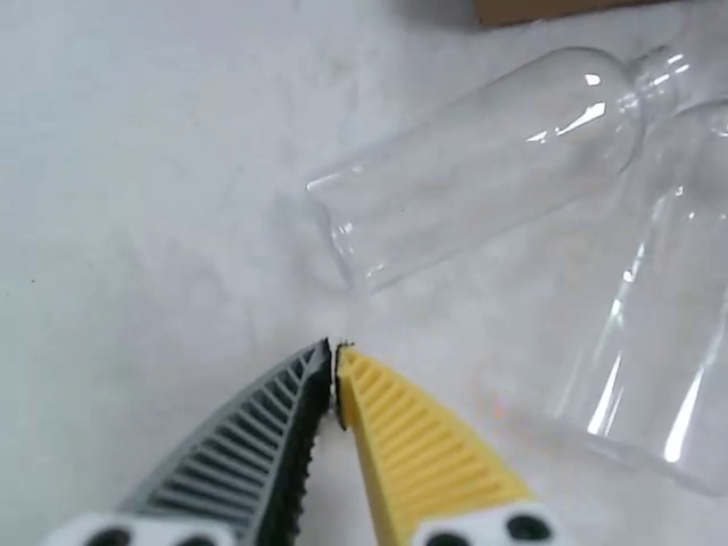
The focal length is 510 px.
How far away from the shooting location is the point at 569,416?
0.142m

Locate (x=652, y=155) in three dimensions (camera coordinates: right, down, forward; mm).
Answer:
(87, -37, 157)

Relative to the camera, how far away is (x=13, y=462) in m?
0.187

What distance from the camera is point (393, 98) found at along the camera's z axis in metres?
0.189

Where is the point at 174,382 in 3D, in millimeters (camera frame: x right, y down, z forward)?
(-66, 37, 179)

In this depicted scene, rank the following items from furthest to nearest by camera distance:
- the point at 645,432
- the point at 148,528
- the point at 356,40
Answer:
the point at 356,40 → the point at 645,432 → the point at 148,528

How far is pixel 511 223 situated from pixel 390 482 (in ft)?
0.324

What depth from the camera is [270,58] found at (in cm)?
21.3

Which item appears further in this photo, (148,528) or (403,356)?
(403,356)

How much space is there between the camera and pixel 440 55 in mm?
189

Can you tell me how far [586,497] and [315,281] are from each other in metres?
0.102

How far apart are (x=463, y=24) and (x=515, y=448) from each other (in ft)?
0.489

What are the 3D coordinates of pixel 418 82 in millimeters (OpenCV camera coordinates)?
(19, -71, 188)

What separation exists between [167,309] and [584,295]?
142mm

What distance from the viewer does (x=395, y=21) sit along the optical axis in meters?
0.200

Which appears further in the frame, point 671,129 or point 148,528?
point 671,129

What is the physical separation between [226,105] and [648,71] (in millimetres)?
154

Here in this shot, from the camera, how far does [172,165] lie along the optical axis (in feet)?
0.686

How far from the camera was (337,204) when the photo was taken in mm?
182

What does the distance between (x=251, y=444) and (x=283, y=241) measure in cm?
9.8

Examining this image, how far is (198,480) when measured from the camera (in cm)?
8.8

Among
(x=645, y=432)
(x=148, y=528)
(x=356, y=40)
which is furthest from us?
(x=356, y=40)

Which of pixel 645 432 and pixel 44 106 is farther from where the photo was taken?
pixel 44 106
